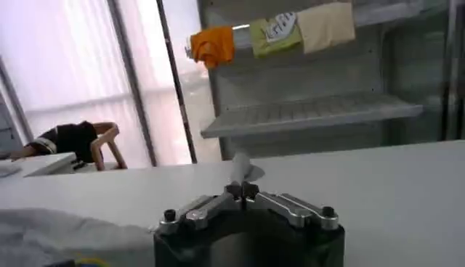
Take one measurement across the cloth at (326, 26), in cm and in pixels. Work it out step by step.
True size: about 18.8 cm
Edge pixels: (301, 32), (353, 21)
Size in pixels = sqrt((353 - 301)^2 + (32 - 21)^2) = 53 px
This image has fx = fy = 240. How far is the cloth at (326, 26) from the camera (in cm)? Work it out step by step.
Distance from the camera = focal length * true size / size in pixels = 240 * 18.8 / 53 = 85.1 cm
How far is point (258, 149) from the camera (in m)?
1.461
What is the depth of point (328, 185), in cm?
37.4
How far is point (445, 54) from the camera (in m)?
0.760
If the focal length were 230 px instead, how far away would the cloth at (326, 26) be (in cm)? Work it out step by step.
Distance from the camera = focal length * true size / size in pixels = 230 * 18.8 / 53 = 81.6 cm
